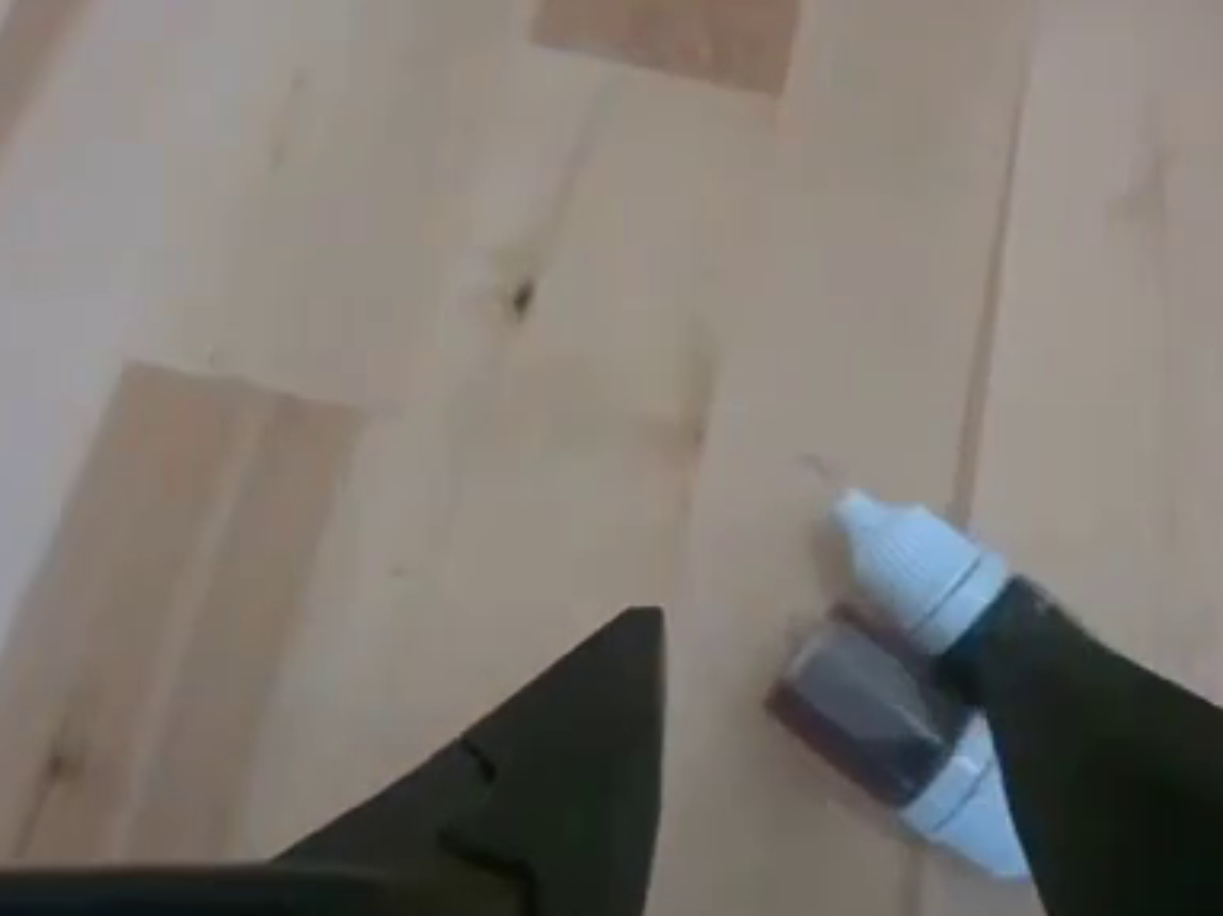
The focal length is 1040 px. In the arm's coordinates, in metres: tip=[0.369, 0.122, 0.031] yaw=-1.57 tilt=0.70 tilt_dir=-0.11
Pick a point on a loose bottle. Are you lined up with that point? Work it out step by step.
Loose bottle: at (882, 722)
Spot straight below the gripper: (773, 695)
Offset right in the picture ~ 0.014 m
Offset up in the picture ~ -0.004 m
Picture right, in the arm's axes = (cos(yaw), sin(yaw)) = (cos(-1.57), sin(-1.57)) = (0.001, -1.000)
Picture up, in the arm's axes = (-sin(yaw), cos(yaw)) = (1.000, 0.001)
Move = offset right * picture right + offset up * picture up = 0.014 * (0.001, -1.000) + (-0.004) * (1.000, 0.001) = (-0.004, -0.014) m
Target = tip + move = (0.369, 0.122) + (-0.004, -0.014) = (0.365, 0.108) m
Distance to move = sqrt((-0.004)**2 + (-0.014)**2) = 0.015 m
Lined up (within 0.02 m)? 0.015 < 0.02, so yes
